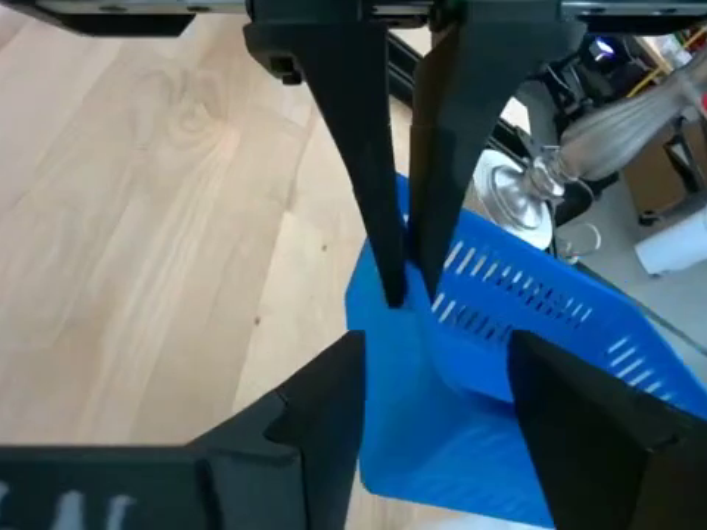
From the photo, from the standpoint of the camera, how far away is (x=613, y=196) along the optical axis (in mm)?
3095

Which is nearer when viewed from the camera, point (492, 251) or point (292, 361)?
point (492, 251)

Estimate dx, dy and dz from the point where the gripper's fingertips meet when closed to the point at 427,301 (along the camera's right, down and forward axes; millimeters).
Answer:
(1, -10, 16)

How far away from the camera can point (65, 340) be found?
242mm

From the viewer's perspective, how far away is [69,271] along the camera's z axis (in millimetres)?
256

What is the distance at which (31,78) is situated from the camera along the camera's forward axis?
0.290m

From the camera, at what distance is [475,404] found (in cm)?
10.5

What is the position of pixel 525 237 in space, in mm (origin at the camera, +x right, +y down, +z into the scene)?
(173, -27, 467)

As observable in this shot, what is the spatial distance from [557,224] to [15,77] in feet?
1.782

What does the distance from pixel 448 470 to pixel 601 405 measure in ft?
0.201

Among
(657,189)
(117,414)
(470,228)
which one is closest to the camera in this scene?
(470,228)

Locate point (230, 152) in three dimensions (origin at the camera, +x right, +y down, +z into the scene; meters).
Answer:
(-0.087, -0.081, 0.349)

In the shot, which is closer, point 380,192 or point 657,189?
point 380,192

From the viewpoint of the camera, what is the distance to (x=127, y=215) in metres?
0.286

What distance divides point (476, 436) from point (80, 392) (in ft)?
0.668

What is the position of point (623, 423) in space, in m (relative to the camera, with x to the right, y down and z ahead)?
(0.036, 0.021, 0.060)

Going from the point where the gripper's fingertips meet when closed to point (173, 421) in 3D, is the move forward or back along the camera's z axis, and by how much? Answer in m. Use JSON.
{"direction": "forward", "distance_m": 0.144}

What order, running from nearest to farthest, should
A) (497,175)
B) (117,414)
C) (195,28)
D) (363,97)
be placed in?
1. (363,97)
2. (117,414)
3. (195,28)
4. (497,175)

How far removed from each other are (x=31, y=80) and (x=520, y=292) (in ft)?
0.991

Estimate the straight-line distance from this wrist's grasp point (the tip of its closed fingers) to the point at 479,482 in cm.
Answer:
4.2

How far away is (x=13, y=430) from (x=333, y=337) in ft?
0.579

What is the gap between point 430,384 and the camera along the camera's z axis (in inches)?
4.33

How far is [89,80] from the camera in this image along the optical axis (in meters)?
0.310

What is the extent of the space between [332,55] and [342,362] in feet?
0.206

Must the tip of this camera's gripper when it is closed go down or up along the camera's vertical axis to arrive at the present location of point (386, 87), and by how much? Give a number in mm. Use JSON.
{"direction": "up", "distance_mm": 58}

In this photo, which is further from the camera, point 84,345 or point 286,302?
point 286,302

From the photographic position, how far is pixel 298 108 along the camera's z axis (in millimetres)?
410
